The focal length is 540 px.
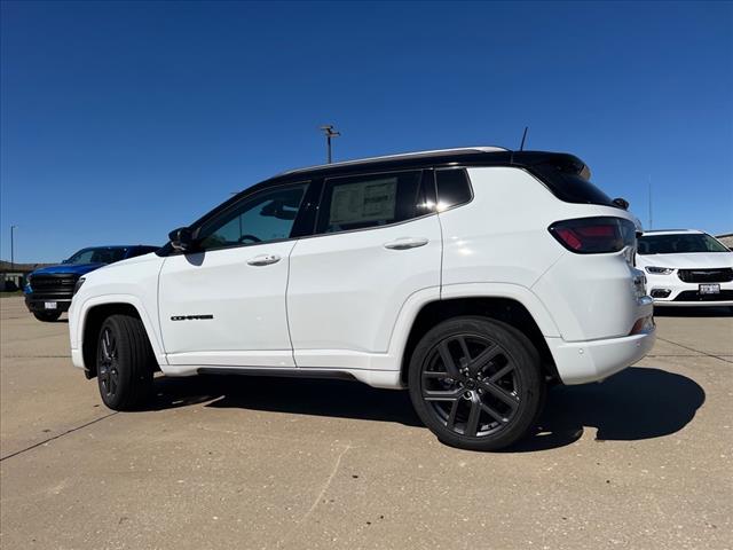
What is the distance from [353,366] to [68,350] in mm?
6373

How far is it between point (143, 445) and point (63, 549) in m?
1.25

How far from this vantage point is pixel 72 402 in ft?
16.6

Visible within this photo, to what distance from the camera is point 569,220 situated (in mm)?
3014

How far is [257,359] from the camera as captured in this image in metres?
3.85

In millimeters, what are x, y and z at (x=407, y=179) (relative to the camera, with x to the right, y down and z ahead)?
(267, -627, 3514)

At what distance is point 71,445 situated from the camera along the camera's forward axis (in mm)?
3891

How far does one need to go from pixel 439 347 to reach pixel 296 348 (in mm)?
1025

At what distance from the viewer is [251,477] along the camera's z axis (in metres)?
3.09

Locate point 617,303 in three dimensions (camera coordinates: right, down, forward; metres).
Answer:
(1.38, 0.15, 2.94)

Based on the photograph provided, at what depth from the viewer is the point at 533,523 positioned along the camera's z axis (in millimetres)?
2428

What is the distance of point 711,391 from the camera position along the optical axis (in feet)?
14.3

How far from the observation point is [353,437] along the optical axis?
3.63 m

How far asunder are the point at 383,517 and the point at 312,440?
1.14 metres

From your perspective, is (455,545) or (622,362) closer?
(455,545)

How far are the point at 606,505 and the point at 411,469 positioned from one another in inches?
40.0

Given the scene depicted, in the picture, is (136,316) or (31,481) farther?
(136,316)

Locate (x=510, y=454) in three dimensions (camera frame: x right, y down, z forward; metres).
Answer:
(0.85, 1.06, 3.17)

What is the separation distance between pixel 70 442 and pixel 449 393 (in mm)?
2821

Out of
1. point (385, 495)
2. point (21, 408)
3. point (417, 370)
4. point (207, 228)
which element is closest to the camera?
point (385, 495)

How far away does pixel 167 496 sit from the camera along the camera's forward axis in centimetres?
293

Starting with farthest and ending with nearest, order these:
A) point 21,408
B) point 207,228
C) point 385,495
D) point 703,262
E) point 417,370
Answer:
point 703,262, point 21,408, point 207,228, point 417,370, point 385,495
